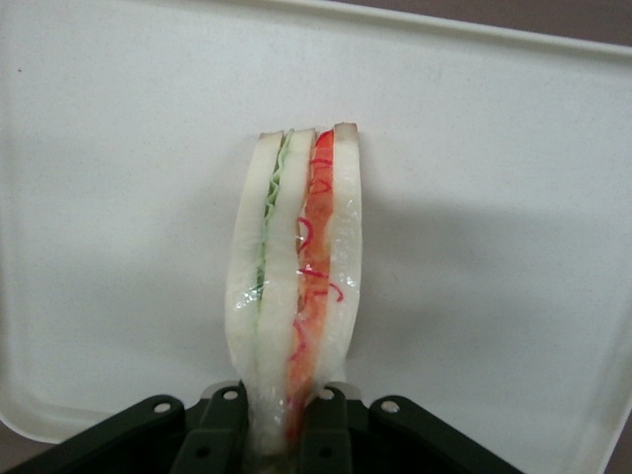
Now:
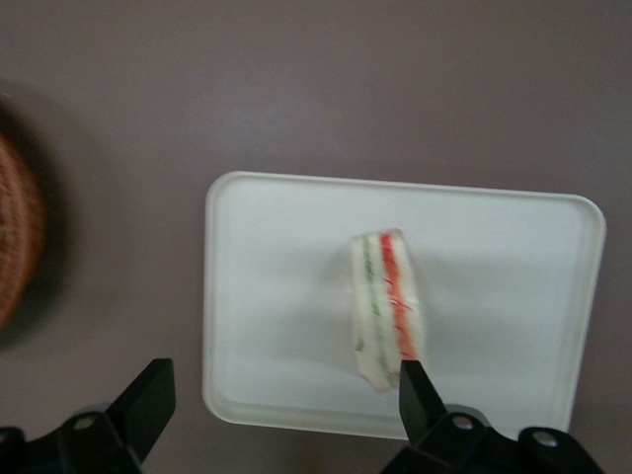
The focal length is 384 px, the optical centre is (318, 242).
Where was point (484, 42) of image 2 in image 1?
out of view
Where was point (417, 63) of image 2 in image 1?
out of view
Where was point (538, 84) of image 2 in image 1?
out of view
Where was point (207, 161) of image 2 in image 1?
out of view
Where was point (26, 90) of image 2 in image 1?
out of view
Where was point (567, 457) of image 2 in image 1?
on the gripper
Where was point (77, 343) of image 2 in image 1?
out of view
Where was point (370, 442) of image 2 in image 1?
out of view
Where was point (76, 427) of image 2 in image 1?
on the gripper
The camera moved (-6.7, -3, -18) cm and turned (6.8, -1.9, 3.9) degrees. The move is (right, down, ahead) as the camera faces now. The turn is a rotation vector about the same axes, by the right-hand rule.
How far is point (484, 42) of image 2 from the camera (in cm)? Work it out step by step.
In image 1: out of view, so can't triangulate
Estimated depth ~ 34.7 cm
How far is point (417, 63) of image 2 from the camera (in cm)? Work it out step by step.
In image 1: out of view, so can't triangulate
Estimated depth ~ 35.3 cm
